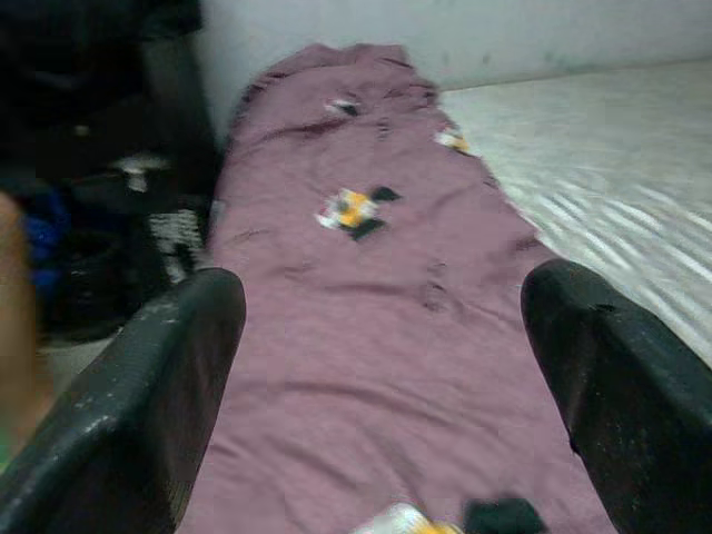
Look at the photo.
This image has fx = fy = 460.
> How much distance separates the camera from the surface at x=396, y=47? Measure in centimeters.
119.8 cm
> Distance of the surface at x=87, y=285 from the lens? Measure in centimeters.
100.9 cm
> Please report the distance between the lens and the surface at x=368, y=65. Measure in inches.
44.6 in
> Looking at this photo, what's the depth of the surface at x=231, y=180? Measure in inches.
33.0 in
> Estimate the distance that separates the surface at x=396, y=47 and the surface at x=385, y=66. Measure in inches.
4.3 in
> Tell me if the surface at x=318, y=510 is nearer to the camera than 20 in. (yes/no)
yes
